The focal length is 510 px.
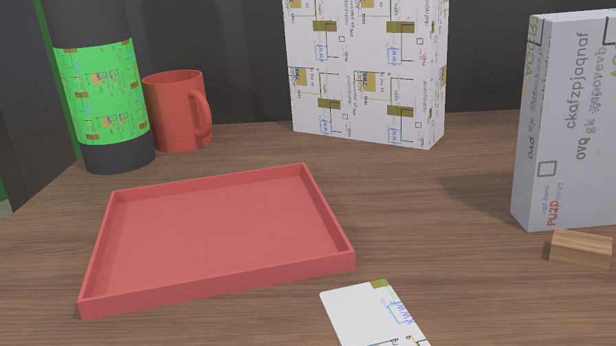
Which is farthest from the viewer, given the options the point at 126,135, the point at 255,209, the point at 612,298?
the point at 126,135

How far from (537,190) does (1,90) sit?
201.2 cm

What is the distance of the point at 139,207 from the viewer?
534 mm

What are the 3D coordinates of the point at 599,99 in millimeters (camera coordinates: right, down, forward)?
(226, -57, 396)

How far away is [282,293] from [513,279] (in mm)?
175

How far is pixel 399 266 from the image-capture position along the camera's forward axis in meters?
0.410

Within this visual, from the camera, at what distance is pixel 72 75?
58.2cm

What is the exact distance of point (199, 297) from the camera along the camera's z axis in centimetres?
39.0

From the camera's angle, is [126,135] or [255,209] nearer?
[255,209]

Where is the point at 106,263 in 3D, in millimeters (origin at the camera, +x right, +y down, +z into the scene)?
(-174, 78, 439)

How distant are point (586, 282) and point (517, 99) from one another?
475 mm

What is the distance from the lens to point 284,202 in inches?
20.55

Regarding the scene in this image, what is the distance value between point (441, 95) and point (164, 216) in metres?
0.362

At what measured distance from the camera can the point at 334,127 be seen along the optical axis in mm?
689

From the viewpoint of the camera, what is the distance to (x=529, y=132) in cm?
42.1

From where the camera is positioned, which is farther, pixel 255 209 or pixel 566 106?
pixel 255 209

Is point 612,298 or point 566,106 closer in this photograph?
point 612,298

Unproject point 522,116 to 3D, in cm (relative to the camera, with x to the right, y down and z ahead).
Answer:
(18.2, -4.8, 43.2)

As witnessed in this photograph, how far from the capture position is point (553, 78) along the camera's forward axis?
387 mm

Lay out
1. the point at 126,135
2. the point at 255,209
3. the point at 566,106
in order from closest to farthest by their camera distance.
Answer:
the point at 566,106
the point at 255,209
the point at 126,135

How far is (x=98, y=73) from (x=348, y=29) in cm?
29.7

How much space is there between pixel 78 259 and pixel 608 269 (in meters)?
0.439

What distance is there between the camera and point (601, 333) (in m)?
0.328
